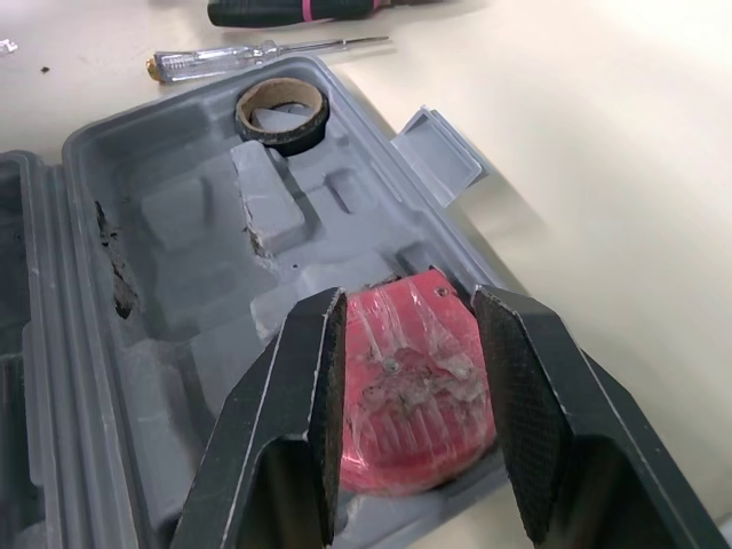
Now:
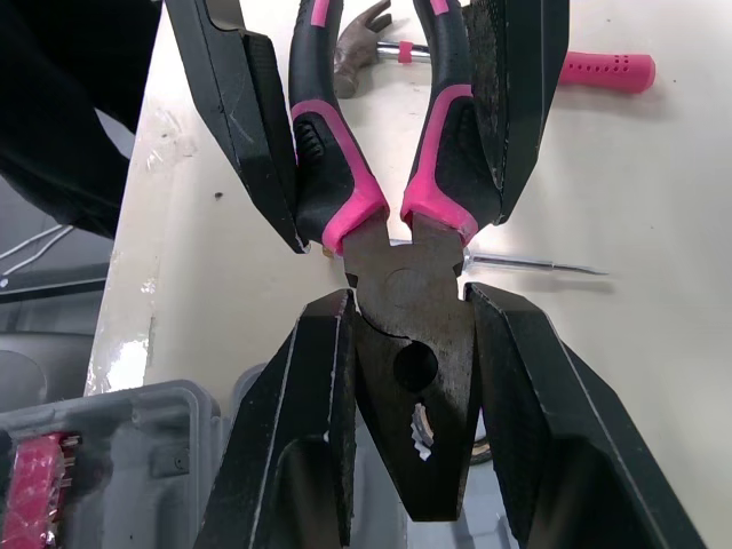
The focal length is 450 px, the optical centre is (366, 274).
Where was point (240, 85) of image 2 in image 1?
moved
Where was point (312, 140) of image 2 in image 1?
moved
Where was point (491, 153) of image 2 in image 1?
moved
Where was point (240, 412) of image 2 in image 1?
on the gripper
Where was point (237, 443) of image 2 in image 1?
on the gripper
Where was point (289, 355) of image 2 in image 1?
on the gripper
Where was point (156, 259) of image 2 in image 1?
out of view
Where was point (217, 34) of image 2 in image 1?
moved
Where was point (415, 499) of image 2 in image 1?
moved
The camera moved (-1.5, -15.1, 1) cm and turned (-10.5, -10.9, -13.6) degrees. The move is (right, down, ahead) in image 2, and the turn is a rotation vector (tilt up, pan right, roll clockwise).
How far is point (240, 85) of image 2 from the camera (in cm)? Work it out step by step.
Match in image 1: it moved, so can't triangulate
Depth by eye ≈ 8.3 cm
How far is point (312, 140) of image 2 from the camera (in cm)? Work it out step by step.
Match in image 1: it moved, so can't triangulate
Depth by eye ≈ 10.6 cm
